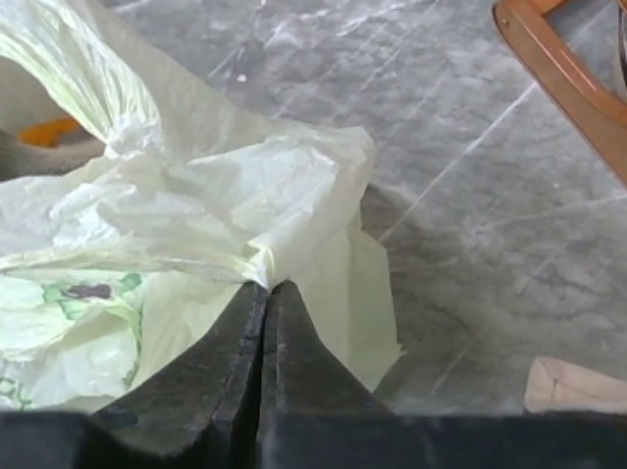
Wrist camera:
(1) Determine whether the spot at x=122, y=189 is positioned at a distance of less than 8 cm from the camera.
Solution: No.
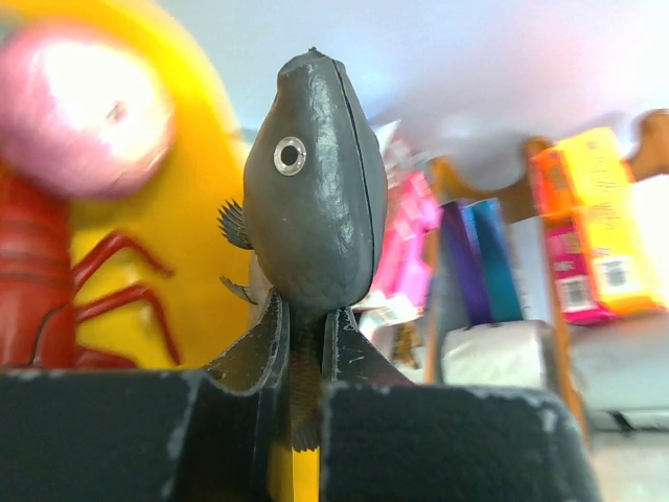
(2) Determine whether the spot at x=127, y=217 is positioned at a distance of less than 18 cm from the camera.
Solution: No.
